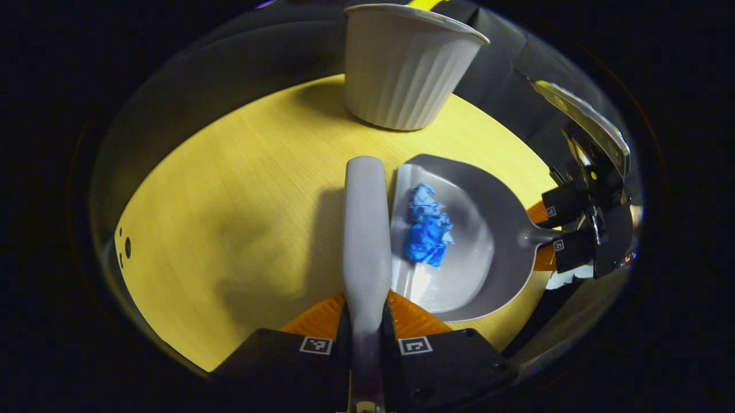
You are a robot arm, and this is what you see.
The grey broom @ [366, 229] lies at roughly 12.9 centimetres from the camera.
Between the yellow wooden desktop @ [241, 201] and the spot at pixel [402, 298], the lens is nearest to the spot at pixel [402, 298].
In camera coordinates, the spot at pixel [320, 208] has a depth of 22.9 centimetres.
The grey dustpan @ [488, 229] is at a depth of 22.0 centimetres.
Seen from the camera, the spot at pixel [299, 81] lies at a depth of 33.1 centimetres.
The spot at pixel [344, 308] has a depth from the camera of 11.0 centimetres.
Of the two, the spot at pixel [383, 213] and the spot at pixel [490, 295], the one nearest the camera is the spot at pixel [383, 213].
